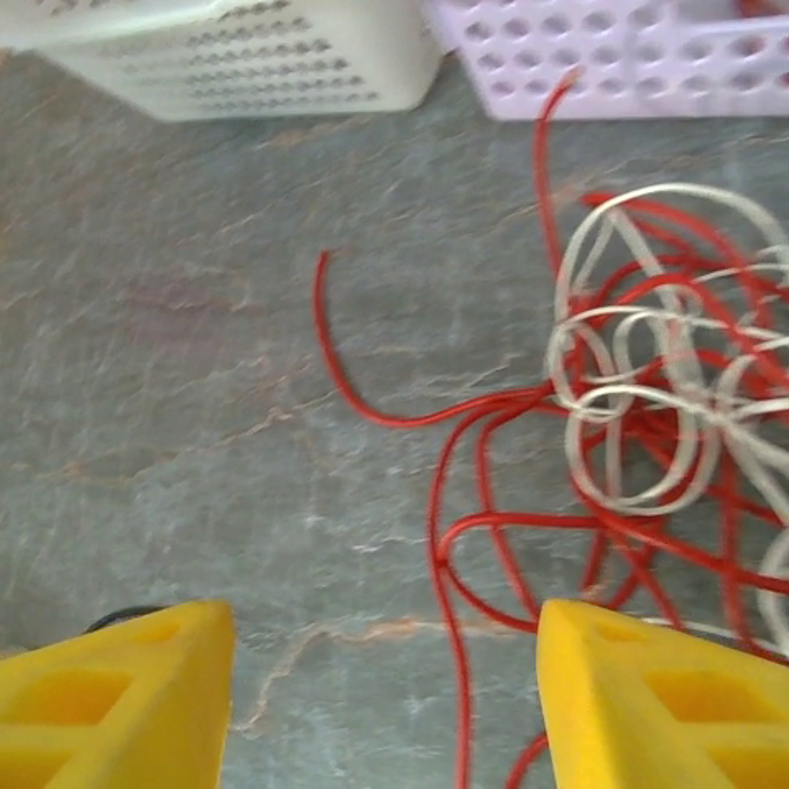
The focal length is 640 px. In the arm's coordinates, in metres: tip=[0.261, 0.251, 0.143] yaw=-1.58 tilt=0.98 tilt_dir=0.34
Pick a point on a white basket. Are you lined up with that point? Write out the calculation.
White basket: at (178, 58)
Spot straight below the gripper: (574, 662)
Error right in the picture ≈ -0.134 m
Error up in the picture ≈ 0.262 m
Picture right, in the arm's axes = (cos(yaw), sin(yaw)) = (cos(-1.58), sin(-1.58)) = (-0.009, -1.000)
Picture up, in the arm's axes = (-sin(yaw), cos(yaw)) = (1.000, -0.009)
Move = error right × picture right + error up × picture up = -0.134 × (-0.009, -1.000) + 0.262 × (1.000, -0.009) = (0.263, 0.132) m
New position = tip + move = (0.261, 0.251) + (0.263, 0.132) = (0.524, 0.383) m
Distance to move = √(0.263² + 0.132²) = 0.294 m
Lined up (within 0.02 m)? 0.294 ≥ 0.02, so no
